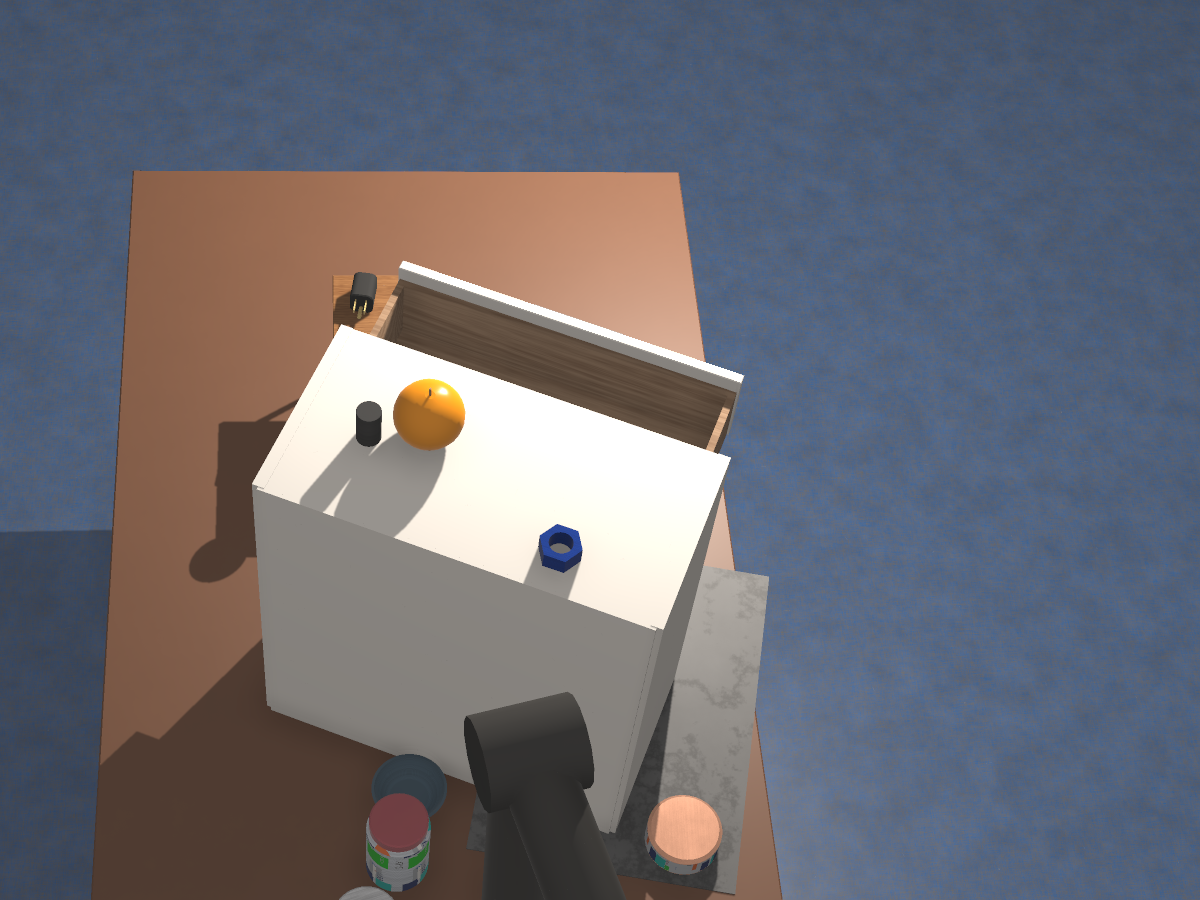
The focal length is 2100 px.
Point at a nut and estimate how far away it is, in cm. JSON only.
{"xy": [564, 538], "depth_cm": 204.4}
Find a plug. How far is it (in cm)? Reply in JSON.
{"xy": [363, 293], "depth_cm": 251.4}
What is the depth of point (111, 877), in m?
2.289
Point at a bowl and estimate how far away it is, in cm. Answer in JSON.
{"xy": [411, 780], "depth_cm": 238.6}
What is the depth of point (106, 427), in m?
3.704
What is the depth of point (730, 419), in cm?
226.2
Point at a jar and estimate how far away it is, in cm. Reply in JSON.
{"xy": [397, 842], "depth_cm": 222.1}
